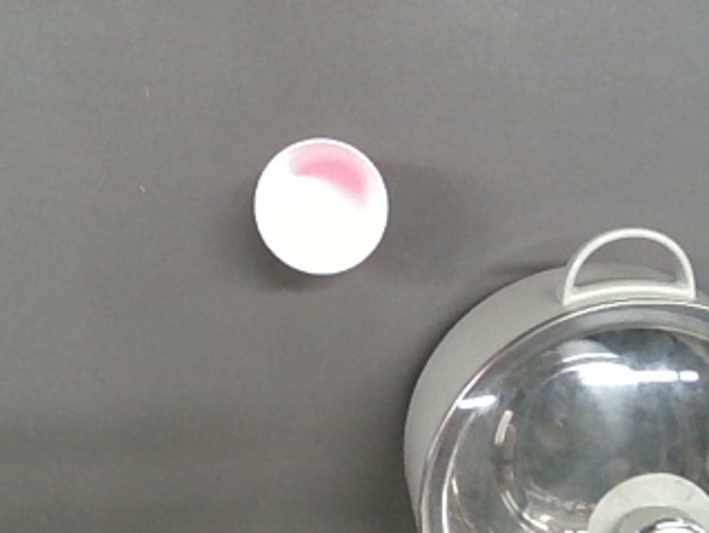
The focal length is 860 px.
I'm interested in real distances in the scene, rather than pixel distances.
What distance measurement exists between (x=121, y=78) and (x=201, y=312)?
163 mm

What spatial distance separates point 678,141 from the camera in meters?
0.572

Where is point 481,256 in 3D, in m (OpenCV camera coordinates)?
(0.085, -0.006, 0.584)

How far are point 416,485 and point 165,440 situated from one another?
19.3cm

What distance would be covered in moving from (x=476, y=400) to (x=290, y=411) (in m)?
0.171

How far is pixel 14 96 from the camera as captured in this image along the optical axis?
0.571 meters

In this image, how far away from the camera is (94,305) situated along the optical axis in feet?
1.934

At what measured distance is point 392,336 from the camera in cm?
59.1

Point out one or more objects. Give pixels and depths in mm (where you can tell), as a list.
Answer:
- glass lid (636, 498)
- pink cup (321, 205): 544 mm

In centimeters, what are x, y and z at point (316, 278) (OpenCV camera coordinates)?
(-2.6, 0.9, 58.7)

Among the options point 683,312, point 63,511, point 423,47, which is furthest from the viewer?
point 63,511

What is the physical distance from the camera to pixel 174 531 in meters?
0.611

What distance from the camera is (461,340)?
1.732 feet

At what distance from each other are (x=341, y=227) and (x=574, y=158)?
16.5 cm

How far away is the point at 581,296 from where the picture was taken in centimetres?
46.6

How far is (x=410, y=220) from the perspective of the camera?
58.1 cm

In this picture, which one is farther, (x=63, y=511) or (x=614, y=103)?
(x=63, y=511)

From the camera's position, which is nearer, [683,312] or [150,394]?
[683,312]
